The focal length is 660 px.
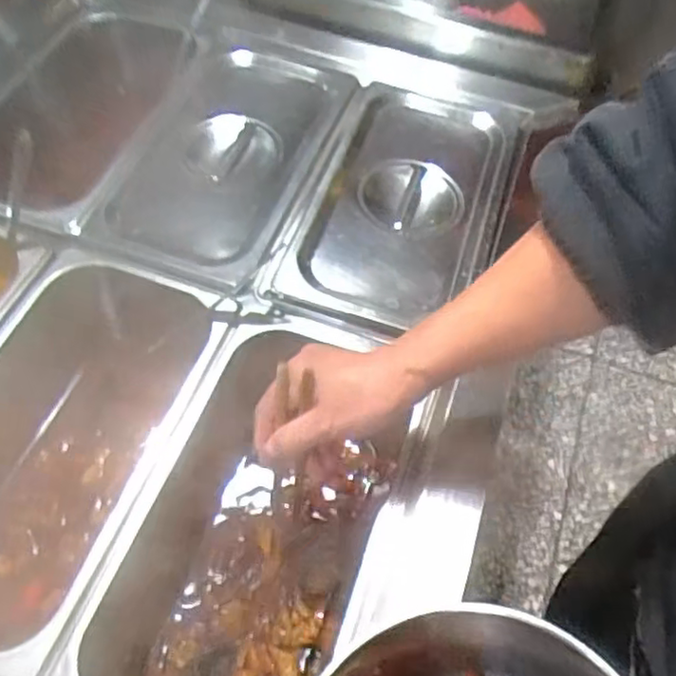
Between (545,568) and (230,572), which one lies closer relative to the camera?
(230,572)

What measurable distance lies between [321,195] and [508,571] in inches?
35.40

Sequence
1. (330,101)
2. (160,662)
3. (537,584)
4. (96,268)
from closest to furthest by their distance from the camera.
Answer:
1. (160,662)
2. (96,268)
3. (330,101)
4. (537,584)

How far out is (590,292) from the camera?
37.2 cm

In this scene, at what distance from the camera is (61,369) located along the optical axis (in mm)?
606

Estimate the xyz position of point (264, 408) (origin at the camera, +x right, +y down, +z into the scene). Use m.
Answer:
(-0.051, 0.049, 0.458)

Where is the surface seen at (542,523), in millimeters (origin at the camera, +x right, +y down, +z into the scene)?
(401, 364, 1297)

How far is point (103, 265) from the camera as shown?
0.579 m

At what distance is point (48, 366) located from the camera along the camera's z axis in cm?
60.2

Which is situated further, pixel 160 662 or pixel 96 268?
pixel 96 268

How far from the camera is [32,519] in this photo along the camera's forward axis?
22.45 inches

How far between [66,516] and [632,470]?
114.9cm

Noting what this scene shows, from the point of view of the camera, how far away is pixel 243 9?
0.757 m

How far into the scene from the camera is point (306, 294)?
567 millimetres

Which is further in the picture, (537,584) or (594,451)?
(594,451)

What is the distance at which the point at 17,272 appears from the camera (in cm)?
59.2

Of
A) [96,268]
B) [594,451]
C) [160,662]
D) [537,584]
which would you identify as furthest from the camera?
[594,451]

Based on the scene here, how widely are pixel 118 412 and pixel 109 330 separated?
77 mm

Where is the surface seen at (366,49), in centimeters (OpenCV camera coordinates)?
(3.5, -34.9, 80.3)

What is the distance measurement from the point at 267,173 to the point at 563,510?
0.992m

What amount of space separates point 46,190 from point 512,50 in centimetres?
64.4

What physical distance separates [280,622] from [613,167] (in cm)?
42.2

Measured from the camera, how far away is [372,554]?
47.2 cm
